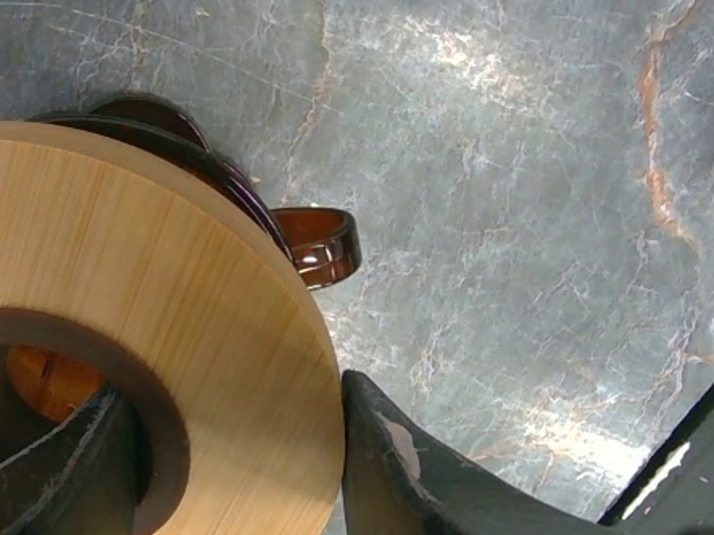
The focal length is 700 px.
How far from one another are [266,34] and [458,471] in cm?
17.5

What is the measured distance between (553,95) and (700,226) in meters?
0.083

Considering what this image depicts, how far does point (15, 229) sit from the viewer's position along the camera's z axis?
0.106 meters

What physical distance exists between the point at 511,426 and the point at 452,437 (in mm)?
26

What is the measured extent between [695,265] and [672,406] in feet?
0.216

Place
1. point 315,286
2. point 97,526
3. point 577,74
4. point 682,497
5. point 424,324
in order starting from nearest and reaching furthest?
point 97,526
point 315,286
point 577,74
point 424,324
point 682,497

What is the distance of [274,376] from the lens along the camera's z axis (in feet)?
0.402

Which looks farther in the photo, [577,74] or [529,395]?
[529,395]

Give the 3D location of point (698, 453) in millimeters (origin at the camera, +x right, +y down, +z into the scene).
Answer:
(151, 84, 334)

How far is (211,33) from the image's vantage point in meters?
0.224

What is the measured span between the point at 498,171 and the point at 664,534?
0.672 feet

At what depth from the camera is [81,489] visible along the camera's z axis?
0.083m

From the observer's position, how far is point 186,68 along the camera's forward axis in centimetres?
22.6

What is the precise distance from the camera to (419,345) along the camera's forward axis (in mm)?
283

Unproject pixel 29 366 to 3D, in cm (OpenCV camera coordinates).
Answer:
(-6.9, 2.1, 13.8)

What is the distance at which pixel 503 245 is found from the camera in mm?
275

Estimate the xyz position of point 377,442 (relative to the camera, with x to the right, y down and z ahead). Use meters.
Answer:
(0.003, 0.026, 0.103)

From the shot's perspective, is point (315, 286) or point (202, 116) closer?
point (315, 286)

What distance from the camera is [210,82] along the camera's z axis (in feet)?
0.752

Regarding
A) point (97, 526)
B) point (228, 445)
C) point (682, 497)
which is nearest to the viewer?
point (97, 526)

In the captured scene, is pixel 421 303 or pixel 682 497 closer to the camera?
pixel 421 303

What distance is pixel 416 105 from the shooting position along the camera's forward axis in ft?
0.814

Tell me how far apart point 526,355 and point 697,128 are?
4.07 inches
